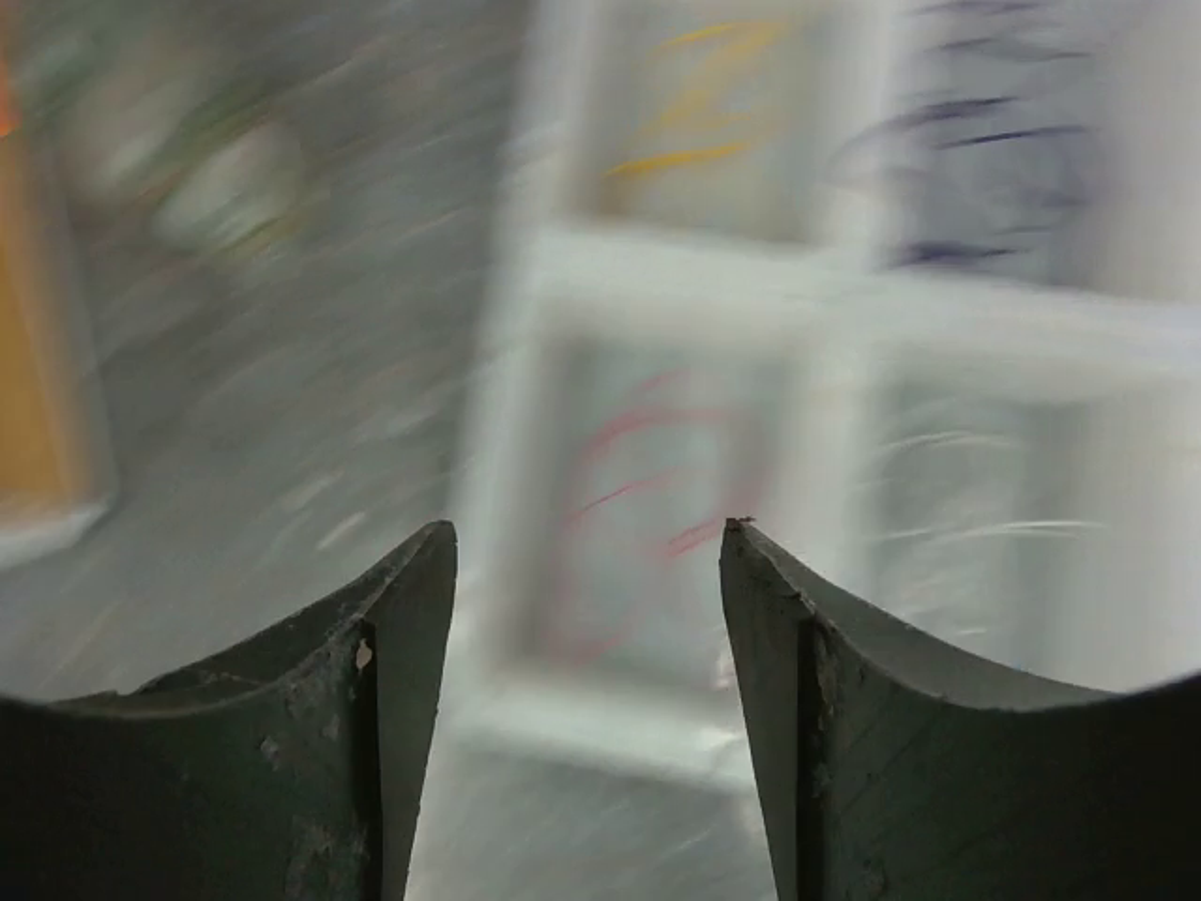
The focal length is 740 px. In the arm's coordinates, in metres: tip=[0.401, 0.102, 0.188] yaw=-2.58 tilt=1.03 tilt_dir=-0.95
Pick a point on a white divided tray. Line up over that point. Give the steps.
White divided tray: pixel (715, 342)
Where the gripper would land: (623, 550)
Offset right in the picture ≈ 0.039 m
Offset up in the picture ≈ 0.083 m
Picture right, in the arm's axes = (cos(yaw), sin(yaw)) = (cos(-2.58), sin(-2.58)) = (-0.846, -0.533)
Picture up, in the arm's axes = (-sin(yaw), cos(yaw)) = (0.533, -0.846)
Move = offset right × picture right + offset up × picture up = 0.039 × (-0.846, -0.533) + 0.083 × (0.533, -0.846) = (0.011, -0.091) m
New position = tip + move = (0.401, 0.102) + (0.011, -0.091) = (0.412, 0.011) m
Length of the move = √(0.011² + (-0.091)²) = 0.092 m
Lined up to begin with (within 0.02 m)? 0.092 ≥ 0.02, so no
